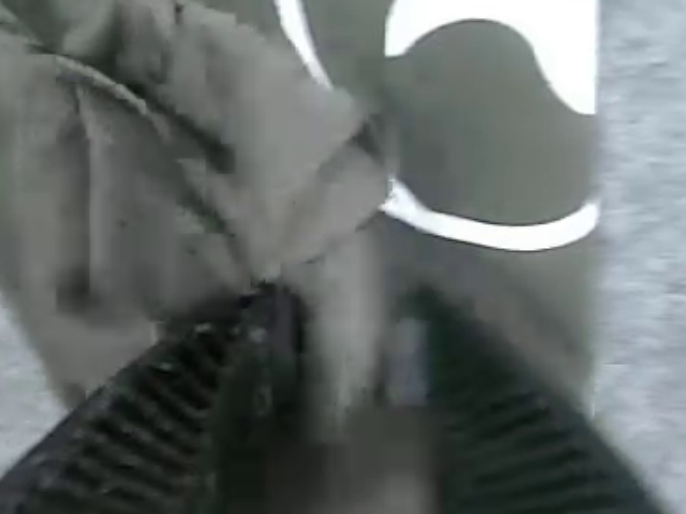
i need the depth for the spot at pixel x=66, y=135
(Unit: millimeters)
The spot at pixel x=66, y=135 sits about 148 mm away.
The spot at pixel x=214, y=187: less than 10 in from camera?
Yes.
